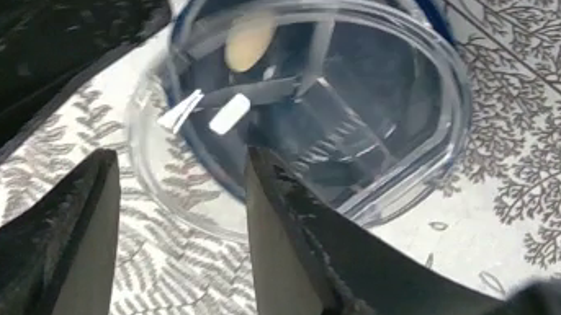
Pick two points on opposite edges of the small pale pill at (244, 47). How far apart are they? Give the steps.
Actual size ≈ 1.7 cm
Edge pixels: (232, 68), (265, 12)
Size in pixels = √((265 − 232)² + (68 − 12)²) = 65 px
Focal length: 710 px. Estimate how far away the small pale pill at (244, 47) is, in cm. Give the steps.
Distance from the camera = focal length × actual size ÷ size in pixels = 710 × 1.7 ÷ 65 = 18.6 cm
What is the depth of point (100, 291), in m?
0.117
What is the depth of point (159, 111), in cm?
21.3
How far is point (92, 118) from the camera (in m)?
0.226
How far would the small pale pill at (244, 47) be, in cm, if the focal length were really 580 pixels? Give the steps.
Distance from the camera = focal length × actual size ÷ size in pixels = 580 × 1.7 ÷ 65 = 15.2 cm
